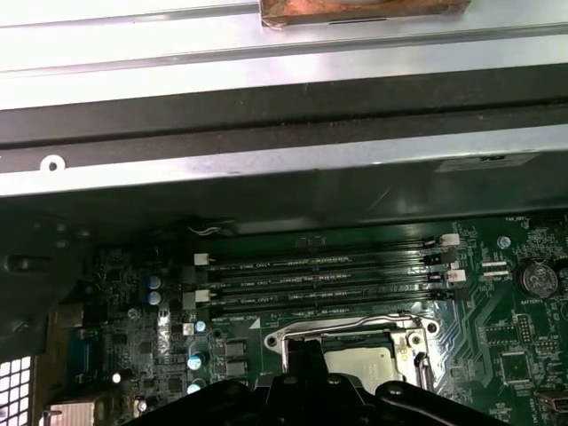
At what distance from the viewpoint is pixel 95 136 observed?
0.072 meters

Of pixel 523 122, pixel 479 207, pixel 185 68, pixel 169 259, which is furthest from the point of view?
pixel 185 68

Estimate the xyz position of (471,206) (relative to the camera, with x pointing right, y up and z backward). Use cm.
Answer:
(10.1, 0.6, -18.7)

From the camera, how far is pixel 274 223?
190 millimetres

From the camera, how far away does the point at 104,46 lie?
0.886ft

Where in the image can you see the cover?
(355, 326)

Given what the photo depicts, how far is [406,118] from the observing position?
0.235ft

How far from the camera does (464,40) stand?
264mm

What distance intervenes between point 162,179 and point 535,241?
23.1cm

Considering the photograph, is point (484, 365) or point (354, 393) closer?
point (354, 393)

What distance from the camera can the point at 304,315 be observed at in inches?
8.17

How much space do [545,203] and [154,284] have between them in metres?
0.232

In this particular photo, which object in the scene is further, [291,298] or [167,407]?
[291,298]

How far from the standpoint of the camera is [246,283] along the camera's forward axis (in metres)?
0.211

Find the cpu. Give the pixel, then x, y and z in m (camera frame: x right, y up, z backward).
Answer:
(366, 362), at (0.046, -0.081, -0.195)

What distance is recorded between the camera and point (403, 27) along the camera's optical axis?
266 millimetres

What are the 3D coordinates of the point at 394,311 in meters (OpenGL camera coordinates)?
(0.065, -0.055, -0.206)

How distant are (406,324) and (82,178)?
0.613ft

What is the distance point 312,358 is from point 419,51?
0.786ft
